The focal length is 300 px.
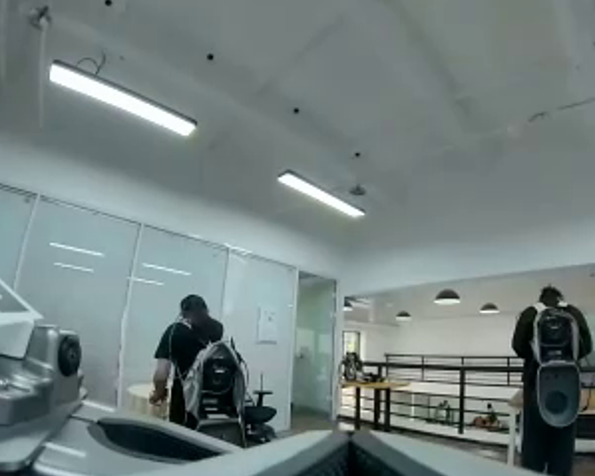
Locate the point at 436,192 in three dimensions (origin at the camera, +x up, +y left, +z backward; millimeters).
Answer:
(712, -2004, -4076)

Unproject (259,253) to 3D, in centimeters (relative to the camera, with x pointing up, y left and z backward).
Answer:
(-20.8, 50.7, -404.0)

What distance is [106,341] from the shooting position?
8.918 feet

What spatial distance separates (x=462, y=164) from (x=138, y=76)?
3.92 metres

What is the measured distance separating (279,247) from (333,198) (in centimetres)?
131.4

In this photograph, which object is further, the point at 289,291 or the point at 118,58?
the point at 289,291

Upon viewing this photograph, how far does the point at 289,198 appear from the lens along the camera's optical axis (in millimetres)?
4541

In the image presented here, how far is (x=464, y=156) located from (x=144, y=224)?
387.6 cm

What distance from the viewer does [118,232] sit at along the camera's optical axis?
304.9 centimetres

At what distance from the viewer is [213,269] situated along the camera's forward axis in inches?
141.64

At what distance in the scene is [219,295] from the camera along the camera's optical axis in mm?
3555

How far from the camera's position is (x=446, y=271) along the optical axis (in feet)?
12.10

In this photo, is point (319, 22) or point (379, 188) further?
point (379, 188)

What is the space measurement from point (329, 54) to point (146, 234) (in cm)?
257.0

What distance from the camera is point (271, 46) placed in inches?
101.47

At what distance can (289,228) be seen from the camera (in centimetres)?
443.9

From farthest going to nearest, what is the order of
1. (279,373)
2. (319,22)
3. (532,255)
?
(279,373)
(532,255)
(319,22)

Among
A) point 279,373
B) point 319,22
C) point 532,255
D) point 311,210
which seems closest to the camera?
point 319,22

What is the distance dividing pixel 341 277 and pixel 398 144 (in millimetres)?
2377

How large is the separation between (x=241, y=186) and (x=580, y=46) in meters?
4.02

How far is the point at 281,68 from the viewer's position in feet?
9.11

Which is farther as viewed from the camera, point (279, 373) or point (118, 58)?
point (279, 373)

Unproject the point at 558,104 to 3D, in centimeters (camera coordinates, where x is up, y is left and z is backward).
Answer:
(148.3, -256.9, -229.0)
